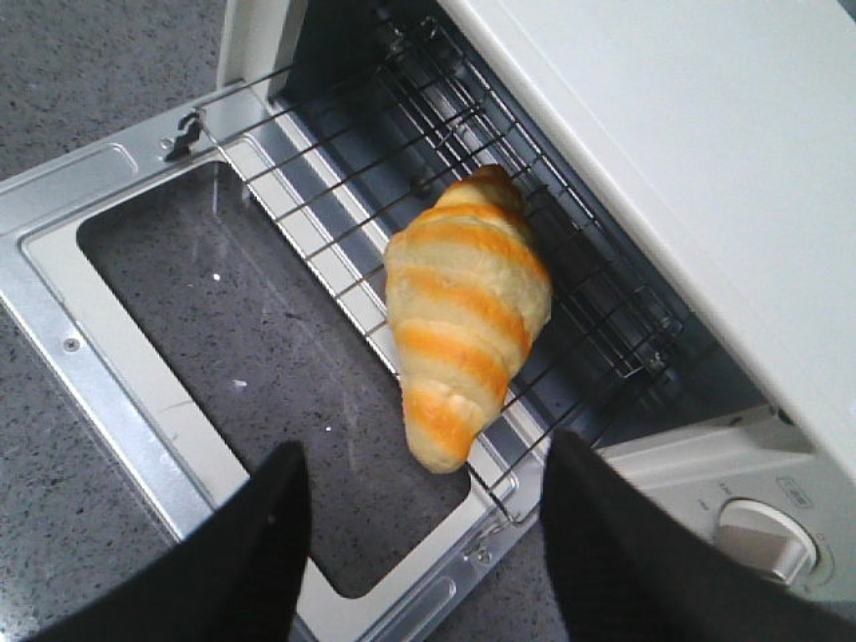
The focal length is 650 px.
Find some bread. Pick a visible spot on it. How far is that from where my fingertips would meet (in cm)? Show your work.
Where the fingertips would meet: pixel (437, 484), depth ≈ 11.7 cm
Bread: pixel (468, 281), depth ≈ 28.4 cm
Ahead = object depth − fingertip depth = 28.4 − 11.7 = 16.7 cm
Right of the fingertips ≈ 1.5 cm
Down from the fingertips ≈ -4.3 cm
Total distance = √(ahead² + right² + down²) = √(16.7² + 1.5² + (-4.3)²) = 17.3 cm
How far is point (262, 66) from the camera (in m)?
0.351
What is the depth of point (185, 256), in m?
0.356
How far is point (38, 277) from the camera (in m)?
0.291
